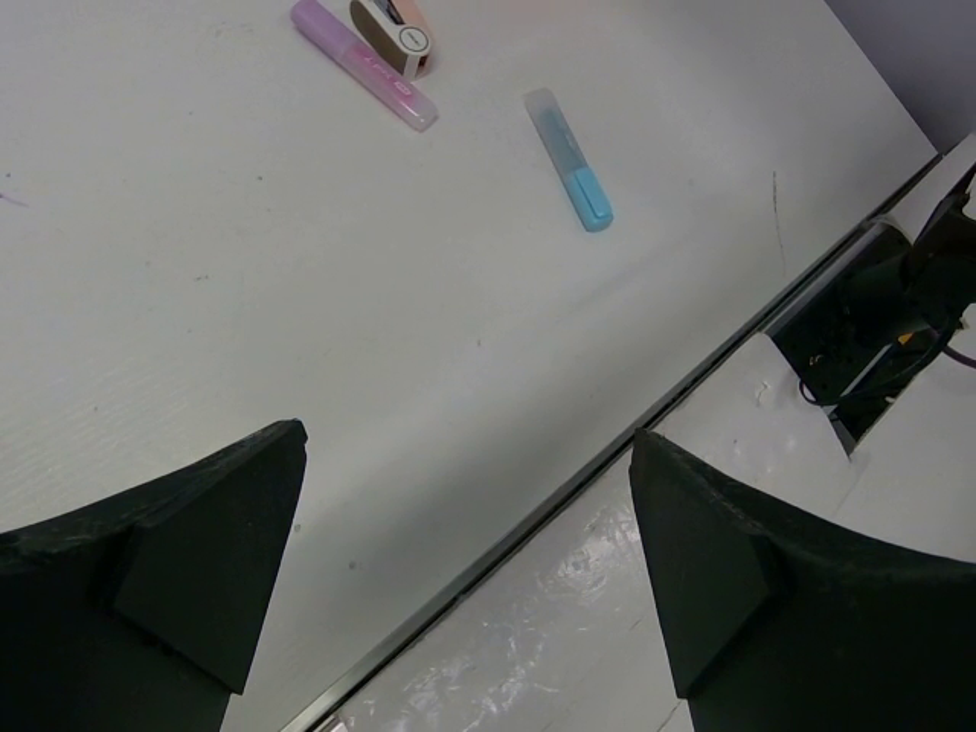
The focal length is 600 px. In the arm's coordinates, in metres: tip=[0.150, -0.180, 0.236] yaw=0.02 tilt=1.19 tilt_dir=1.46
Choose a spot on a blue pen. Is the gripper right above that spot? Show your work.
Blue pen: at (590, 205)
Going straight down, the gripper lands at: (359, 499)
Error right in the image ≈ 0.151 m
Error up in the image ≈ 0.218 m
Image right, in the arm's axes = (cos(yaw), sin(yaw)) = (cos(0.02), sin(0.02)) = (1.000, 0.020)
Image up, in the arm's axes = (-sin(yaw), cos(yaw)) = (-0.020, 1.000)
Move = error right * image right + error up * image up = 0.151 * (1.000, 0.020) + 0.218 * (-0.020, 1.000) = (0.147, 0.221) m
Target = tip + move = (0.150, -0.180) + (0.147, 0.221) = (0.297, 0.041) m
Distance to move = sqrt(0.147^2 + 0.221^2) = 0.265 m
Lined up (within 0.02 m)? 0.265 >= 0.02, so no
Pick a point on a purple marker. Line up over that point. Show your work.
Purple marker: at (321, 26)
Going straight down, the gripper lands at: (359, 499)
Error right in the image ≈ -0.053 m
Error up in the image ≈ 0.316 m
Image right, in the arm's axes = (cos(yaw), sin(yaw)) = (cos(0.02), sin(0.02)) = (1.000, 0.020)
Image up, in the arm's axes = (-sin(yaw), cos(yaw)) = (-0.020, 1.000)
Move = error right * image right + error up * image up = -0.053 * (1.000, 0.020) + 0.316 * (-0.020, 1.000) = (-0.059, 0.315) m
Target = tip + move = (0.150, -0.180) + (-0.059, 0.315) = (0.091, 0.135) m
Distance to move = sqrt((-0.059)^2 + 0.315^2) = 0.320 m
Lined up before moving (within 0.02 m)? 0.320 >= 0.02, so no
